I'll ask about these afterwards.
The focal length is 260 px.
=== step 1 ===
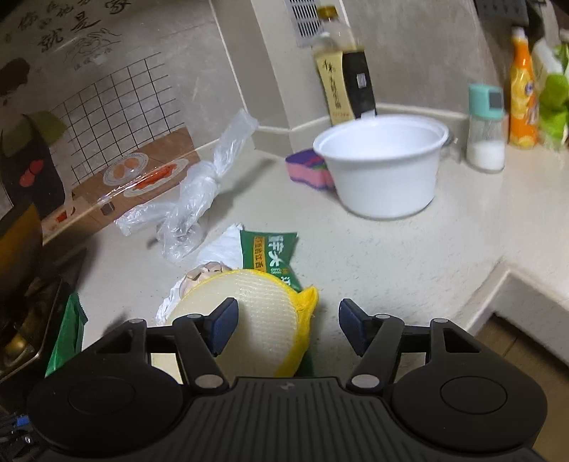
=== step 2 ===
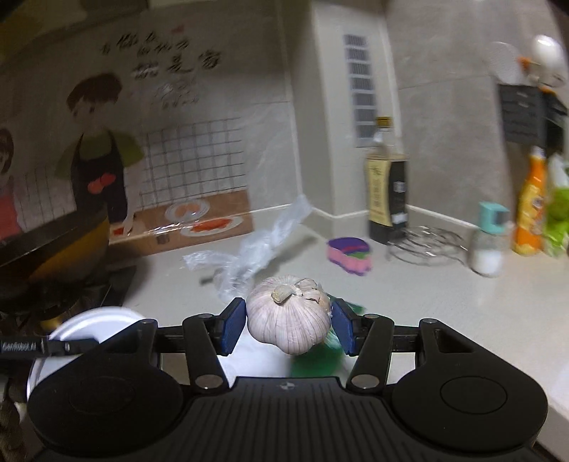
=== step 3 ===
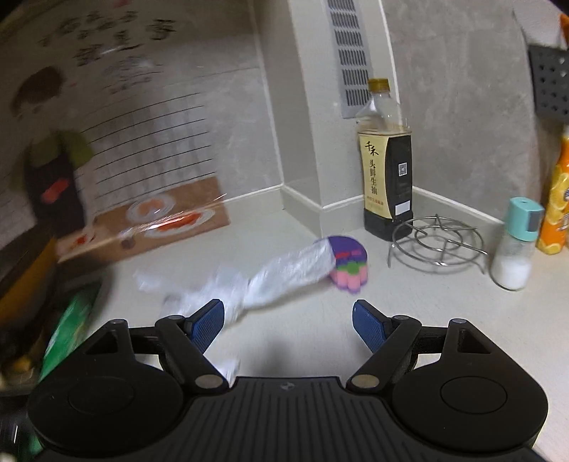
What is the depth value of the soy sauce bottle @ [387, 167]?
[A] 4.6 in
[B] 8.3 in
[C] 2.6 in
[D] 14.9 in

[D] 14.9 in

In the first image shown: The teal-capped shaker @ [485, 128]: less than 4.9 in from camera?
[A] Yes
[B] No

[B] No

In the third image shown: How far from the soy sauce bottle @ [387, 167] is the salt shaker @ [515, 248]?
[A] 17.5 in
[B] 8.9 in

[B] 8.9 in

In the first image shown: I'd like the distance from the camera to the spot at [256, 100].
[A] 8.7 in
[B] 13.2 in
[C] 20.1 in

[C] 20.1 in

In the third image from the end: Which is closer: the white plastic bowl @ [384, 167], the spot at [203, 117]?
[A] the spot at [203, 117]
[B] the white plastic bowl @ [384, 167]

[B] the white plastic bowl @ [384, 167]

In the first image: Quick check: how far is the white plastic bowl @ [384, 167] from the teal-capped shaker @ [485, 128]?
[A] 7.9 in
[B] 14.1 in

[A] 7.9 in

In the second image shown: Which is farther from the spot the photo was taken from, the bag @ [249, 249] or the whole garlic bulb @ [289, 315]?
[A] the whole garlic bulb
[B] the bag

[B] the bag

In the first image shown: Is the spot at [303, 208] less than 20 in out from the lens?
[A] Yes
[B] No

[A] Yes

